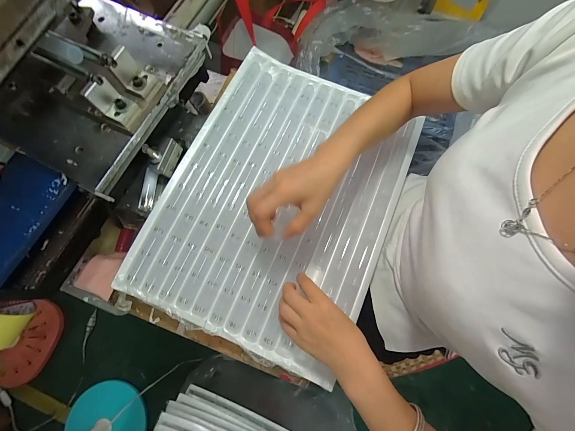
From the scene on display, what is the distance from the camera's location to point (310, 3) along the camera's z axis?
0.772 metres

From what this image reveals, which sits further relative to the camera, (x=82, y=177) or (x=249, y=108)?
(x=249, y=108)

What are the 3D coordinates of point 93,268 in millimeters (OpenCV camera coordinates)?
(-352, 95, 461)

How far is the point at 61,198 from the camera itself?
322 mm

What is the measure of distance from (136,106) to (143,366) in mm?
1022

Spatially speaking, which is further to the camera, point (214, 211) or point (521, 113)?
point (214, 211)

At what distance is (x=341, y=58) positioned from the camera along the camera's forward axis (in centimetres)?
81.0

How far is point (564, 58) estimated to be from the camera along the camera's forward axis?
7.33 inches

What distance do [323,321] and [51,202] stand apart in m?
0.366

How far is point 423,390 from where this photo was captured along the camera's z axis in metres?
0.925

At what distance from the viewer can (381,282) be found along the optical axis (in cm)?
41.3

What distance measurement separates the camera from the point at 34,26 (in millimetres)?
238

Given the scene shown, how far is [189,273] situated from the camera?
0.371 metres

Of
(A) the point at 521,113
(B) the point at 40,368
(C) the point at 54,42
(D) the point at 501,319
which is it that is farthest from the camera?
(B) the point at 40,368

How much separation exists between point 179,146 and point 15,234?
230 millimetres

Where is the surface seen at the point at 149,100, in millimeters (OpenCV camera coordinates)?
(-175, -146, 322)

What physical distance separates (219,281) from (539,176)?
35.5 cm

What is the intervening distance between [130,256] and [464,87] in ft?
1.544

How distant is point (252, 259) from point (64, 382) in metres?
1.104

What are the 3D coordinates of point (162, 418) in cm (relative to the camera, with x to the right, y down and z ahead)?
(-25.0, 40.4, 50.7)

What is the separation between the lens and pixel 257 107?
0.446 meters

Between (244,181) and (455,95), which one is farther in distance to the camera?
(244,181)

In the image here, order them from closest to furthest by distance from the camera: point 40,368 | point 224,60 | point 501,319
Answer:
1. point 501,319
2. point 224,60
3. point 40,368
